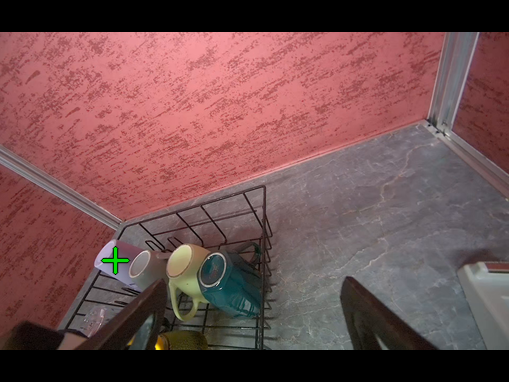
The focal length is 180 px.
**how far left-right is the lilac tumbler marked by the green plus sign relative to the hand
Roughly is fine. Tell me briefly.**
That's 12 in left.

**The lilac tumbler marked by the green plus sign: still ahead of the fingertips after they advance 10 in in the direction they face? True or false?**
False

